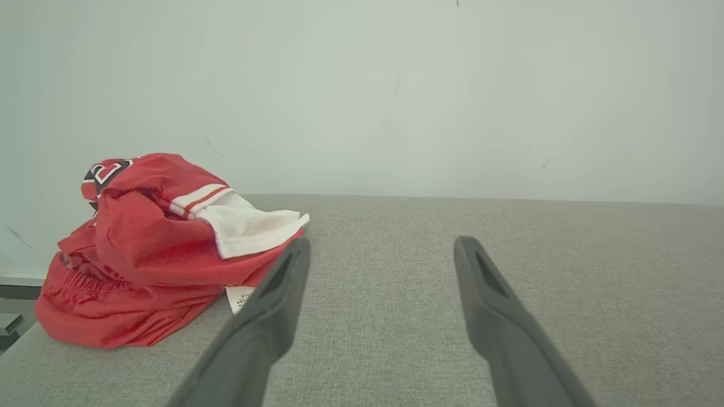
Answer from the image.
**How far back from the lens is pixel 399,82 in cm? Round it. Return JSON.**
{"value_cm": 59}

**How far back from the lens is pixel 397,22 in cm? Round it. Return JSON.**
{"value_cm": 56}

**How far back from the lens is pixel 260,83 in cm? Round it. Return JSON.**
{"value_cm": 60}

